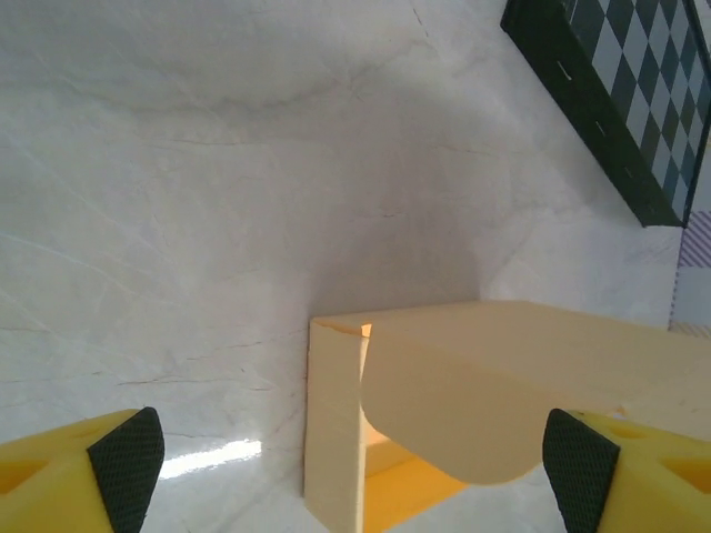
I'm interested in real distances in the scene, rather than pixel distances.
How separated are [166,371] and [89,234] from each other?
62 millimetres

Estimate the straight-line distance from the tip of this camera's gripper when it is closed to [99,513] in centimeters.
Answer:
4.8

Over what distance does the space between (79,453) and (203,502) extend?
149 mm

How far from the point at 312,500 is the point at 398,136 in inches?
7.97

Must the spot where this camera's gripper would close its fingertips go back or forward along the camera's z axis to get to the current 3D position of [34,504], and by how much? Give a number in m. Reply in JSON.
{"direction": "back", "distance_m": 0.035}

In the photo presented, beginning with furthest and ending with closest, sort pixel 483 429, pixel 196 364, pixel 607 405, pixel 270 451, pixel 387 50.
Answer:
pixel 387 50 → pixel 270 451 → pixel 196 364 → pixel 483 429 → pixel 607 405

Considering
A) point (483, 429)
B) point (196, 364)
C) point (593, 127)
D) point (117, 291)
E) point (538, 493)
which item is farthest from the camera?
point (538, 493)

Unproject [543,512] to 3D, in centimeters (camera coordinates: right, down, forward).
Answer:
(19.1, 24.0, 42.4)

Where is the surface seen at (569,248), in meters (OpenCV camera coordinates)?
(0.203, -0.018, 0.400)

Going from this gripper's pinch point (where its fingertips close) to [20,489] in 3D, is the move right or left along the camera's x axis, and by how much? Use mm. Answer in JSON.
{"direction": "left", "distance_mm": 46}

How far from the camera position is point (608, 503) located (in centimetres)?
7.2

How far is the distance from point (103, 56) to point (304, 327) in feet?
0.462

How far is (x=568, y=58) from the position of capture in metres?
0.306

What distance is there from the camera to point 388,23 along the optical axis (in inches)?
9.26

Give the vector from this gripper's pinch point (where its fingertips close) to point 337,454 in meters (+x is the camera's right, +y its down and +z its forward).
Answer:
(-0.007, 0.054, 0.115)

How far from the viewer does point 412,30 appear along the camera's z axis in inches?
9.74

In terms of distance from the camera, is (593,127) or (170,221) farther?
(593,127)

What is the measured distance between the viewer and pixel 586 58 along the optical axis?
0.300 m

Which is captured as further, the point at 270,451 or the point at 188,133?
the point at 270,451

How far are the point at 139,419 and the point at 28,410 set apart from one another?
0.322 ft

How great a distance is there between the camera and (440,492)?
0.264 m

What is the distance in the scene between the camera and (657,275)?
22.67 inches

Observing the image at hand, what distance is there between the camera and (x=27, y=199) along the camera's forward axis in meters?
0.144

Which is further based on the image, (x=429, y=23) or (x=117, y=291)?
(x=429, y=23)

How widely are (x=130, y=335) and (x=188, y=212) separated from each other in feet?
0.176

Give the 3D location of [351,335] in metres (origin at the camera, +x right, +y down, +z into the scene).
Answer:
(0.001, 0.030, 0.196)

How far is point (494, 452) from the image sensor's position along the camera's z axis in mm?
138
